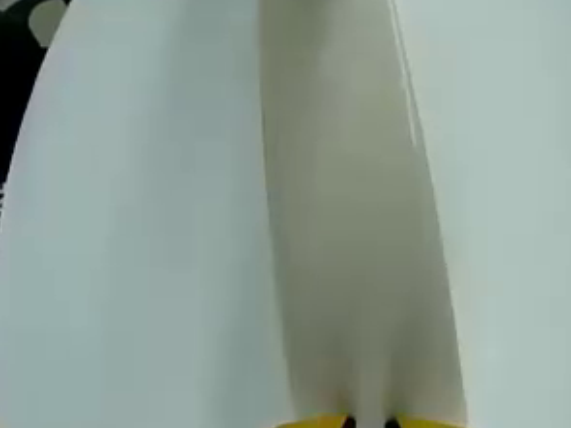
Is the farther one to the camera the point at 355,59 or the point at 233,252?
the point at 233,252

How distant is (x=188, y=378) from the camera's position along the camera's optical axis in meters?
0.157

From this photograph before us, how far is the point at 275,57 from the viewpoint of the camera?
15.3 cm

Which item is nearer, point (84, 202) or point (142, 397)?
point (142, 397)

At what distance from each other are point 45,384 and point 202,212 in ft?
0.409

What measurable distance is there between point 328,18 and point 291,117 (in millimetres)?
45

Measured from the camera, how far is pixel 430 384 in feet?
0.378

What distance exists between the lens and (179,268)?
16.7cm

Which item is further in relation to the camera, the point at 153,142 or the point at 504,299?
the point at 153,142

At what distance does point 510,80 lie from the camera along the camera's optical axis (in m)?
0.157

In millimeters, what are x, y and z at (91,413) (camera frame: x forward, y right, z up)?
(162, -97, -90)

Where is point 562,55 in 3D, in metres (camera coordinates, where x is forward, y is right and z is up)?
(0.155, 0.130, 0.081)

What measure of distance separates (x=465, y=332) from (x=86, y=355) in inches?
6.60

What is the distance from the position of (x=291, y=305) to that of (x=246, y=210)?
0.049m

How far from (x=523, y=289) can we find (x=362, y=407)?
0.260 ft

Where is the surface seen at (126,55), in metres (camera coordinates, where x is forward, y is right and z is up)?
(0.199, -0.090, 0.085)

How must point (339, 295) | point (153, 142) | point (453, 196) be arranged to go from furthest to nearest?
point (153, 142) > point (453, 196) > point (339, 295)

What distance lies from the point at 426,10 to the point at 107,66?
0.169 meters

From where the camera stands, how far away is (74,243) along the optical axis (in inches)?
7.11

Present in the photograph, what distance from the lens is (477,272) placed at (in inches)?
5.65

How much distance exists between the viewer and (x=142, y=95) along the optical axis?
0.624ft

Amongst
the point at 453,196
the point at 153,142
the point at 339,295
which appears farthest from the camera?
the point at 153,142

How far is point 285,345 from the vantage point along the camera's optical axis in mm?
133
